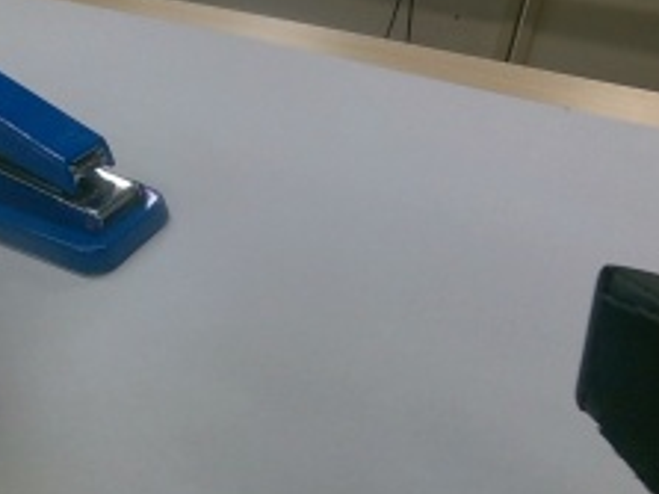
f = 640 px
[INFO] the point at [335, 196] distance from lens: 11 inches
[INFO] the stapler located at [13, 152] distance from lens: 9 inches
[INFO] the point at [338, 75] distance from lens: 15 inches
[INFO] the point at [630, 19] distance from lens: 54 inches
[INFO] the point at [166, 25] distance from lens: 17 inches
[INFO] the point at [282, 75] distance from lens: 15 inches
